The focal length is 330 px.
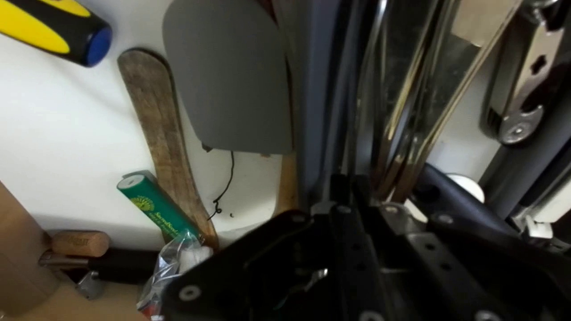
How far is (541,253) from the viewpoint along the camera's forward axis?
10.0 cm

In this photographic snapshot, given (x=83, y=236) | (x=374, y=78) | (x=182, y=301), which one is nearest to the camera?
(x=182, y=301)

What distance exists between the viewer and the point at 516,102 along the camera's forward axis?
0.136 metres

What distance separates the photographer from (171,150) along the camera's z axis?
8.26 inches

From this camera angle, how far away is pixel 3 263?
275mm

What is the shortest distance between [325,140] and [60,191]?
9.35 inches

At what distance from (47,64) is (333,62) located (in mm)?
159

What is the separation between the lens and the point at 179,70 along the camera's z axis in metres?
0.153

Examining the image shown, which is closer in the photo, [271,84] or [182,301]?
[182,301]

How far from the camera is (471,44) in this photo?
11.9 cm

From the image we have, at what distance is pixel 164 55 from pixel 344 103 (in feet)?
0.306

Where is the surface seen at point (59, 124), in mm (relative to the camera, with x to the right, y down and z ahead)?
(-146, -24, 209)

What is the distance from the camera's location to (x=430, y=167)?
17.2cm

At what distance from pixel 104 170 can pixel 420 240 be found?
0.729 ft

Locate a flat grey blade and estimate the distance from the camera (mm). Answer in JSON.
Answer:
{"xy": [227, 80], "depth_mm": 153}

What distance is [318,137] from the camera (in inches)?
5.20

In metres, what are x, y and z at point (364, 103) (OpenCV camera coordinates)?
(0.034, -0.026, 0.146)

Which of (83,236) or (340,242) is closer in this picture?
(340,242)

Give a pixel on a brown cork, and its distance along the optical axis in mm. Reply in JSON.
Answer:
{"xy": [80, 243], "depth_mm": 292}

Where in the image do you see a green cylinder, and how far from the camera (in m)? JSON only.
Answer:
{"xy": [156, 207], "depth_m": 0.234}

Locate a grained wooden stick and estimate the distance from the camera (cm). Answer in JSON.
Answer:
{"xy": [153, 106], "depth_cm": 18.5}
